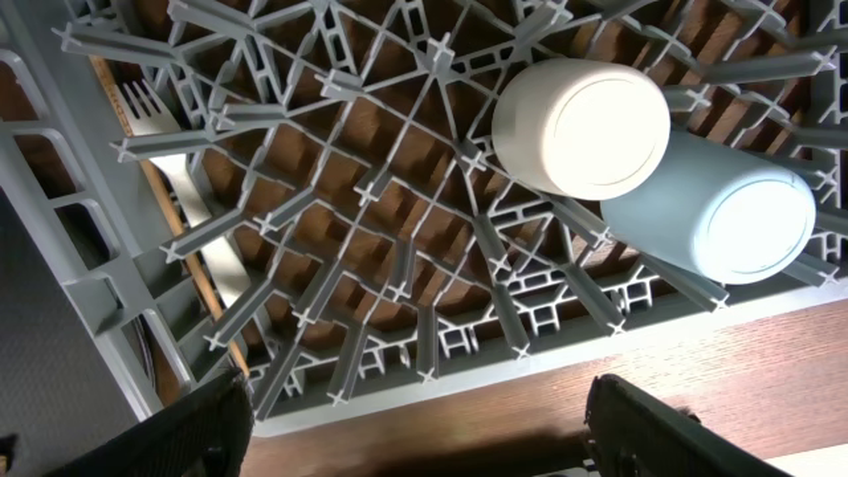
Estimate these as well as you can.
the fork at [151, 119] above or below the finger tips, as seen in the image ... above
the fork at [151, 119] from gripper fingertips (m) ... 0.269
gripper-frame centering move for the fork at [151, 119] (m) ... left 0.173 / up 0.027
